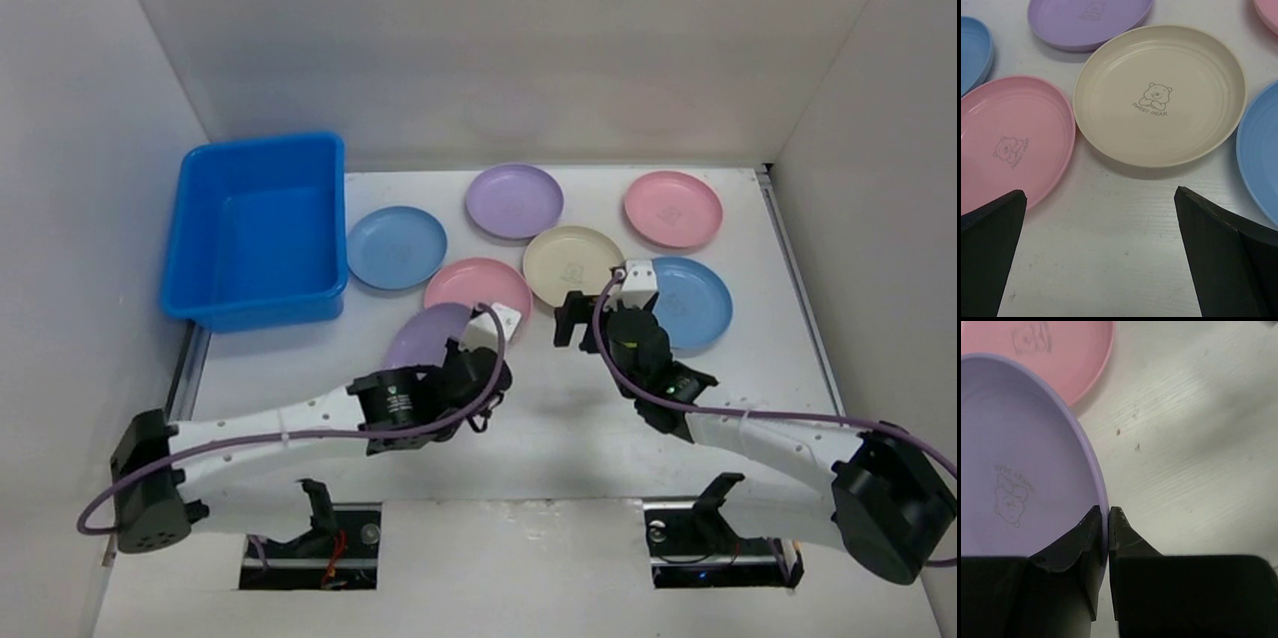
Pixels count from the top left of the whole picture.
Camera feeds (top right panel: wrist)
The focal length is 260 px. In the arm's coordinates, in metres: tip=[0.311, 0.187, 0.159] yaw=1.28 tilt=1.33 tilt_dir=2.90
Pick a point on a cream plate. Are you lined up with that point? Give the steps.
Cream plate: at (1160, 92)
Where the gripper would land if it went straight down: (1132, 235)
Error right in the image ~ 0.046 m
Error up in the image ~ 0.170 m
Image right, in the arm's axes = (cos(yaw), sin(yaw)) = (cos(1.28), sin(1.28)) = (0.287, 0.958)
Image up, in the arm's axes = (-sin(yaw), cos(yaw)) = (-0.958, 0.287)
Move = error right * image right + error up * image up = 0.046 * (0.287, 0.958) + 0.170 * (-0.958, 0.287) = (-0.150, 0.093) m
Target = tip + move = (0.311, 0.187) + (-0.150, 0.093) = (0.161, 0.280) m
Length of the move = sqrt((-0.150)**2 + 0.093**2) = 0.176 m
Lined up (within 0.02 m)? 0.176 >= 0.02, so no
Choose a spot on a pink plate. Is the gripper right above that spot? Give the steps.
Pink plate: at (1002, 148)
Where the gripper would land if it went straight down: (1132, 235)
Error right in the image ~ -0.164 m
Error up in the image ~ 0.117 m
Image right, in the arm's axes = (cos(yaw), sin(yaw)) = (cos(1.28), sin(1.28)) = (0.287, 0.958)
Image up, in the arm's axes = (-sin(yaw), cos(yaw)) = (-0.958, 0.287)
Move = error right * image right + error up * image up = -0.164 * (0.287, 0.958) + 0.117 * (-0.958, 0.287) = (-0.159, -0.124) m
Target = tip + move = (0.311, 0.187) + (-0.159, -0.124) = (0.152, 0.063) m
Length of the move = sqrt((-0.159)**2 + (-0.124)**2) = 0.202 m
Lined up (within 0.02 m)? 0.202 >= 0.02, so no
